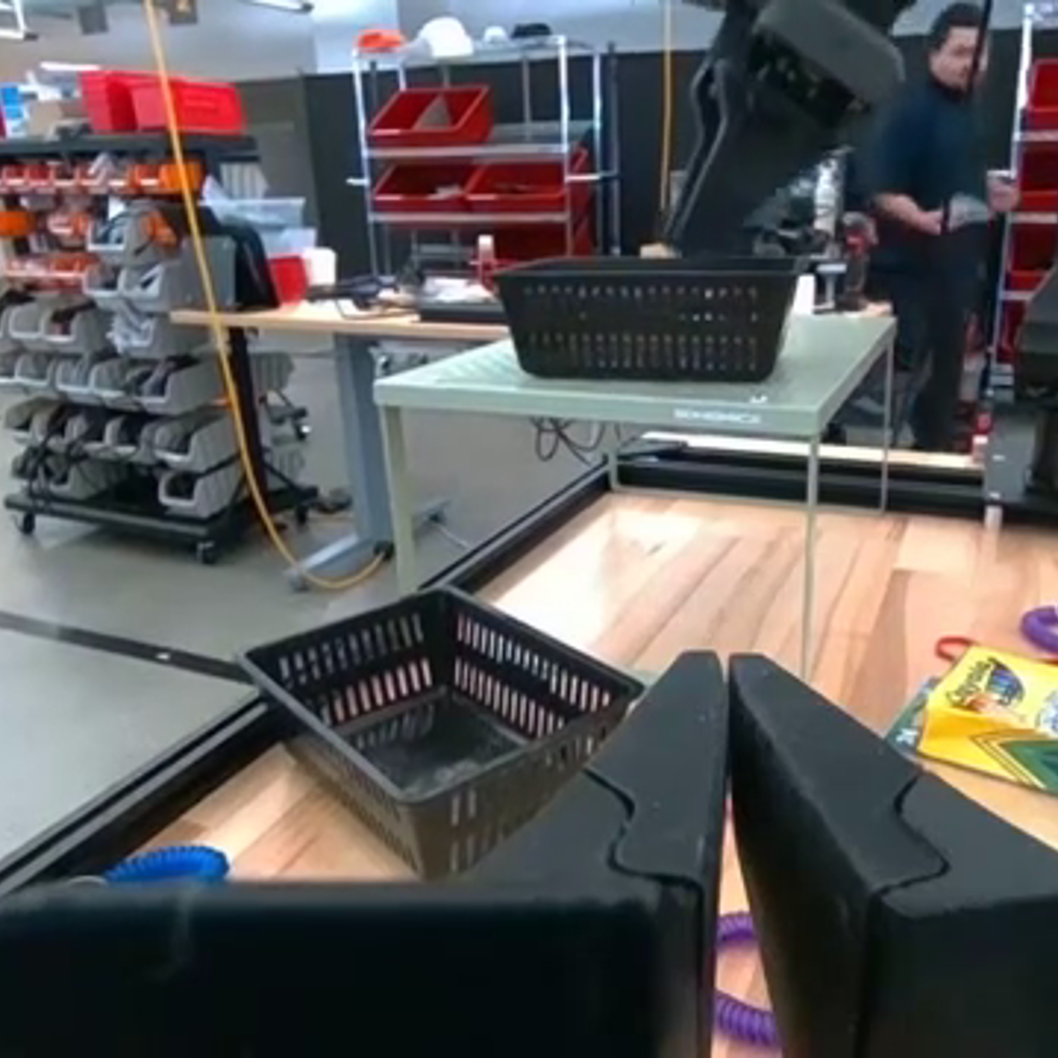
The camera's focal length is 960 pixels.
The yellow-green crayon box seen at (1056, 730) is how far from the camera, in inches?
15.9 in
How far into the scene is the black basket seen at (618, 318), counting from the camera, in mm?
460 mm
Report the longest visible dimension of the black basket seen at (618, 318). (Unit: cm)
13.6 cm
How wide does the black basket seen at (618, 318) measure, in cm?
5.6 cm
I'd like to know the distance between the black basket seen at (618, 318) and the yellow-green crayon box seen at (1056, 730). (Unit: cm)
27.2 cm
